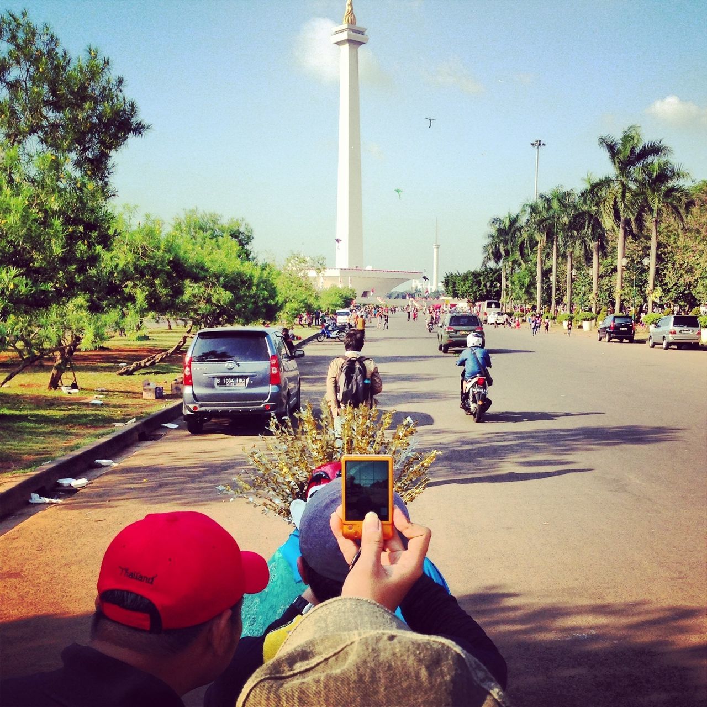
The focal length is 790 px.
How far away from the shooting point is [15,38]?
56.3 feet

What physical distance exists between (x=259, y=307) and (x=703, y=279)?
109 ft

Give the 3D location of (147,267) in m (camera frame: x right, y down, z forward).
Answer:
(-4.54, -1.90, 17.33)

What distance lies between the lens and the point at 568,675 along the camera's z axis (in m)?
4.02

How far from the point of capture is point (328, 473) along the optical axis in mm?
3107

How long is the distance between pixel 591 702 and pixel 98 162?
17535 millimetres

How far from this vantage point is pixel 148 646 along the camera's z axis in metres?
1.50

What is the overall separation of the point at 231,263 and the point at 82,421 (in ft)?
45.1

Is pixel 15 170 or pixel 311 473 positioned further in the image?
pixel 15 170

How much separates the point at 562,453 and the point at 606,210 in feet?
163

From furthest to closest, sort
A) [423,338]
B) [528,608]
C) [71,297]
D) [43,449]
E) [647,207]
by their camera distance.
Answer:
1. [647,207]
2. [423,338]
3. [71,297]
4. [43,449]
5. [528,608]

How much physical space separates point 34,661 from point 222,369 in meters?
8.28

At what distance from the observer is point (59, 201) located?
11.0 m

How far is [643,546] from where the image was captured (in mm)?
6262

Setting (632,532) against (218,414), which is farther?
(218,414)

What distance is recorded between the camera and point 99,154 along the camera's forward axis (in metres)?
18.5

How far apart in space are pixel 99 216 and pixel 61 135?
734 cm

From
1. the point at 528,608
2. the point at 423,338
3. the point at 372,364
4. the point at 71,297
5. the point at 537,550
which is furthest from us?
the point at 423,338

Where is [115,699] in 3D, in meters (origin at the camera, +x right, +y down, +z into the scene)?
(-0.41, 0.59, 1.35)

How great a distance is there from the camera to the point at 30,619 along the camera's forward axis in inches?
189

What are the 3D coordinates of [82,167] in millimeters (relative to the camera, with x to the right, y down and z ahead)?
(-6353, -4362, 18438)

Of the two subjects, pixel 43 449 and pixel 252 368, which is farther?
pixel 252 368

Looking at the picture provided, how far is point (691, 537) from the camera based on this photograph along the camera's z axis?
6508 mm
